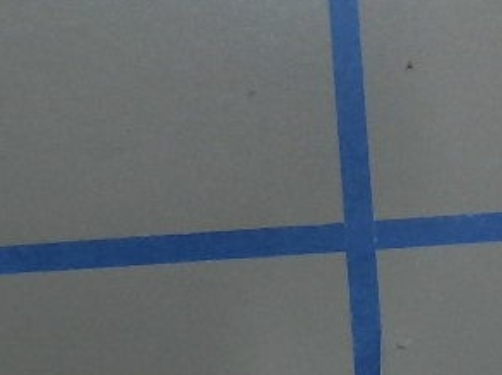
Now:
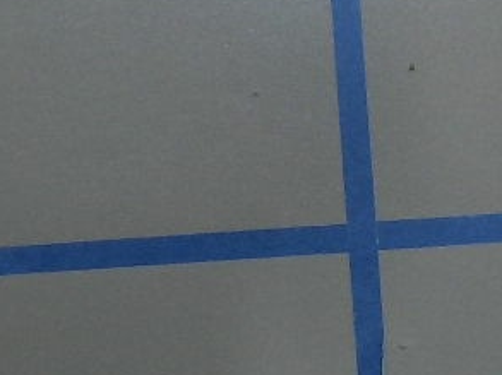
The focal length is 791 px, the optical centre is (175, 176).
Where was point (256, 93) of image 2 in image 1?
[253, 91]
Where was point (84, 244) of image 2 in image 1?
[80, 243]
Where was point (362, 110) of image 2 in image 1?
[359, 108]
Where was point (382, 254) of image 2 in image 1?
[380, 253]
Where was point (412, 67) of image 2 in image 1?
[409, 65]
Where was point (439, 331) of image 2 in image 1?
[437, 331]
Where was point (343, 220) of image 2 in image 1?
[341, 218]
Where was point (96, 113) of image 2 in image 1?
[92, 112]
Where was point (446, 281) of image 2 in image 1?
[444, 281]
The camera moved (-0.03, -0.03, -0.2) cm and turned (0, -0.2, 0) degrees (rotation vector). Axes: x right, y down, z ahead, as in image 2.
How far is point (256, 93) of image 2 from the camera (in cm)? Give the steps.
In image 1: (253, 91)
Lens distortion: small
Without the rotation = (253, 91) rotated by (0, 0.2, 0) degrees = (256, 91)
Disparity in y = 91 - 93 = -2 px, too small to triangulate
Depth by eye ≈ 27.9 cm
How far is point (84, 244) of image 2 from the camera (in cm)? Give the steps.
In image 1: (80, 243)
Lens distortion: small
Without the rotation = (80, 243) rotated by (0, 0.2, 0) degrees = (83, 243)
Disparity in x = 83 - 84 = -1 px, too small to triangulate
Depth by eye ≈ 28.1 cm
